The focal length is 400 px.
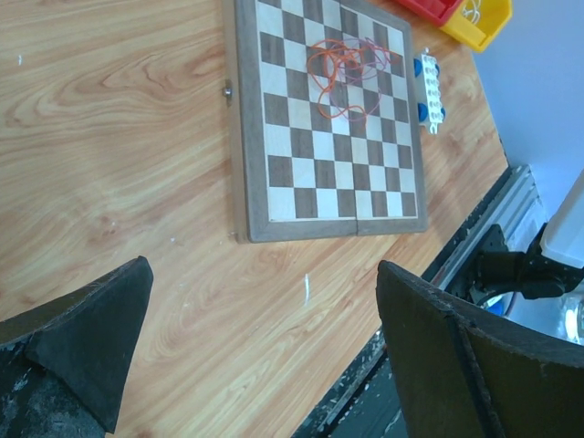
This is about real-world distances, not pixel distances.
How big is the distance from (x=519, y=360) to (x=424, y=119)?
1.762ft

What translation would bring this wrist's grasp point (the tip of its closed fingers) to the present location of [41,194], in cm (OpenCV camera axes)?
(-16.9, -3.6, 12.3)

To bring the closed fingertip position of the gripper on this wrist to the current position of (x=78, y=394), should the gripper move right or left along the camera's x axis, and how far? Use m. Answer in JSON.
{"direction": "left", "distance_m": 0.039}

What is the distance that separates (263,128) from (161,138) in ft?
0.316

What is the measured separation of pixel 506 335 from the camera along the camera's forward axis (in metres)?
0.086

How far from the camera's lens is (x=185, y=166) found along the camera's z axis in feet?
1.140

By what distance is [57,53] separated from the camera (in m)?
0.286

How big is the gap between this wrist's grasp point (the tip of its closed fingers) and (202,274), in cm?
21.4

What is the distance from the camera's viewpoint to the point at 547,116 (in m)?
0.768

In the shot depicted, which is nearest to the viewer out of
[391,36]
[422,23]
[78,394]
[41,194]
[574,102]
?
[78,394]

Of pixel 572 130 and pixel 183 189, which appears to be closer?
pixel 183 189

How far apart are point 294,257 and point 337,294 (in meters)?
0.076

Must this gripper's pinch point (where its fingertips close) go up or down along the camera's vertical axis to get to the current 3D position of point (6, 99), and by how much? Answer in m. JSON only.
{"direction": "up", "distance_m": 0.104}

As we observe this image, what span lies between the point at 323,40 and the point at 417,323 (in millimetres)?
394

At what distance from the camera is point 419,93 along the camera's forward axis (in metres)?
0.563

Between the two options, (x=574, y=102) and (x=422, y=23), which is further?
(x=574, y=102)

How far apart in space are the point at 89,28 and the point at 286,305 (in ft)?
0.998

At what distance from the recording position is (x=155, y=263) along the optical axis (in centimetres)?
32.2

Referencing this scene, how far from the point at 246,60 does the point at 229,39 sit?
30 mm

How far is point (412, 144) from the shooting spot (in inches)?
21.02

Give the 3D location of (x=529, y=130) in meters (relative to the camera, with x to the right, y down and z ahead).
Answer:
(0.464, -0.174, 0.800)

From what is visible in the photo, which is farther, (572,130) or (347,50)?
(572,130)

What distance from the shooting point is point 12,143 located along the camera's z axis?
0.862 ft

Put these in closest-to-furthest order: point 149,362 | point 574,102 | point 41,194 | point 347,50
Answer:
point 41,194, point 149,362, point 347,50, point 574,102

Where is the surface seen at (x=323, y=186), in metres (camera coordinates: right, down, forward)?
(0.032, -0.034, 0.419)

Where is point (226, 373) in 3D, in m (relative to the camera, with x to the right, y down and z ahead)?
(-0.060, 0.142, 0.356)

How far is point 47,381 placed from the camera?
0.248ft
